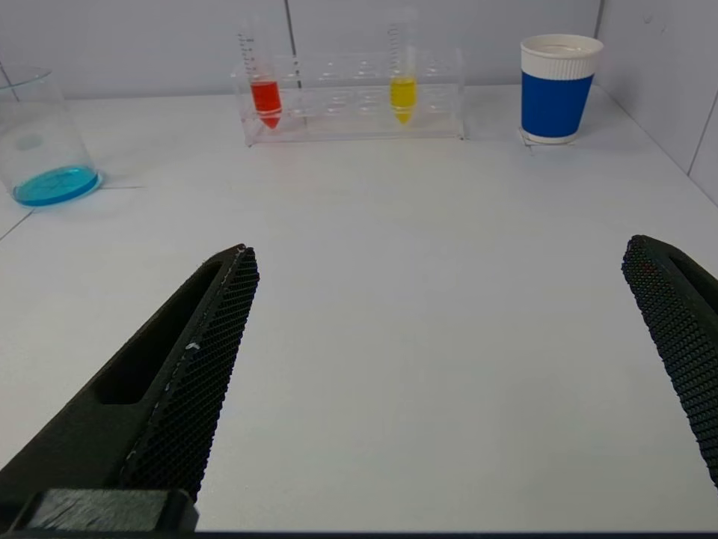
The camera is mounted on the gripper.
depth check: the spot at <58, 439> beyond the spot at <582, 41>?
No.
I want to know how far the spot at <98, 459> is from the spot at <58, 439>. (in centimetres) Use a full sentence.
The actual distance between the spot at <98, 459> and the spot at <58, 439> is close to 0.9 cm.
Give the 3D distance separating the spot at <582, 41> and the spot at <354, 180>. (in centimetres) Use a full sentence.
A string stretched from the spot at <582, 41> to the spot at <354, 180> would measure 26.8 cm.
Can you measure the spot at <567, 500> to the spot at <588, 400> (centimetres)? Use a full sentence.
Taking depth into account, the spot at <567, 500> and the spot at <588, 400> are 5.9 cm apart.
Looking at this photo, what's the depth of the spot at <98, 459> (centimetres)? Use a full sentence.
In this image, the depth of the spot at <98, 459> is roughly 7.0 cm.
Where along the depth axis is the spot at <588, 400>, counting from the camera (centimetres)? Use a full sentence.
Seen from the camera, the spot at <588, 400> lies at a depth of 24.5 cm.
